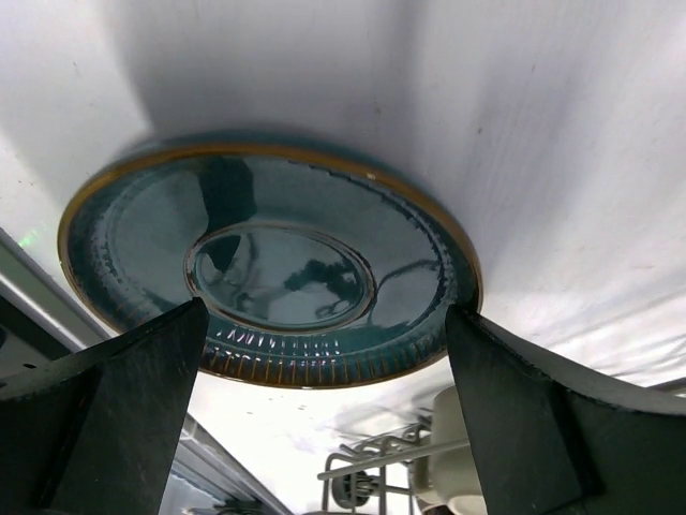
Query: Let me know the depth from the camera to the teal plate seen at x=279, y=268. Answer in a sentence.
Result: I'd say 14.5 centimetres.
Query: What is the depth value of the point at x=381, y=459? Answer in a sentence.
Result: It's 23.6 centimetres away.
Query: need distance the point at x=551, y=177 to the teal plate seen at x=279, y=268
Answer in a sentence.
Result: It's about 8.9 centimetres.
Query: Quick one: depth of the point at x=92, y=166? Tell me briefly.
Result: About 12.1 centimetres.
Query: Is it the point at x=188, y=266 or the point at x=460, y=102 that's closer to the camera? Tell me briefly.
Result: Should be the point at x=460, y=102.
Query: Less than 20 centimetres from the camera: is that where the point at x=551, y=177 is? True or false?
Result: True
